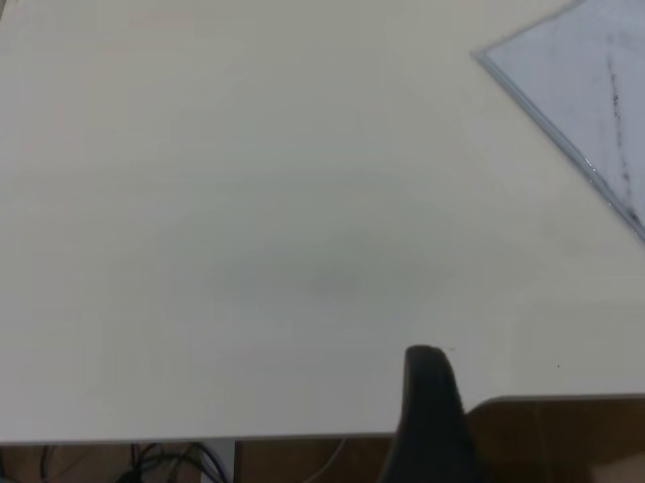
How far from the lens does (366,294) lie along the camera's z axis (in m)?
0.493

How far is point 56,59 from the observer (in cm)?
59.7

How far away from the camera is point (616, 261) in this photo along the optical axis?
0.504 meters

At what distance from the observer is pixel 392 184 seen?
1.764 ft

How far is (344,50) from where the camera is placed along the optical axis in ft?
1.979

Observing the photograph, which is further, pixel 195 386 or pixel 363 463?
pixel 363 463

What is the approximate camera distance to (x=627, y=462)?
1.182 meters

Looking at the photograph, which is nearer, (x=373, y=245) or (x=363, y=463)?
(x=373, y=245)

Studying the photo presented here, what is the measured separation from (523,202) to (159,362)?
32.5cm

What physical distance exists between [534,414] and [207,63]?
0.959 meters

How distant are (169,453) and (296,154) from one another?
85.0 cm

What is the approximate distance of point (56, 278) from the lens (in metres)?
0.499

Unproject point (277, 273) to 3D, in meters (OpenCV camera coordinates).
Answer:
(-0.042, 0.020, 0.501)

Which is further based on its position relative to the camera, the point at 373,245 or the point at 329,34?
the point at 329,34

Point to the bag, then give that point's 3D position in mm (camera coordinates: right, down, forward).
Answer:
(594, 92), at (243, -145, 573)

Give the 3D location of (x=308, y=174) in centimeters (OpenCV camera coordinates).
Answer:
(-1.8, -6.6, 54.2)

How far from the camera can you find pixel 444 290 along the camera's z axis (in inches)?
19.45

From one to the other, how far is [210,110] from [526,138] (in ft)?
0.948
